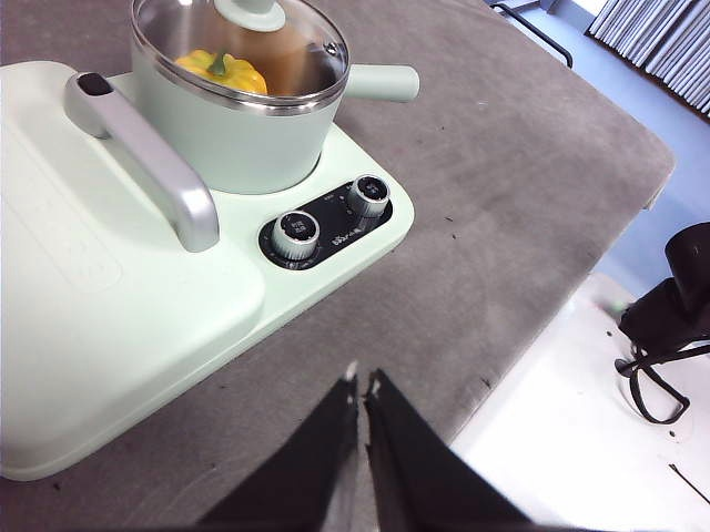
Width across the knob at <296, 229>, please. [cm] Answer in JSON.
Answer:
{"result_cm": 3.4}
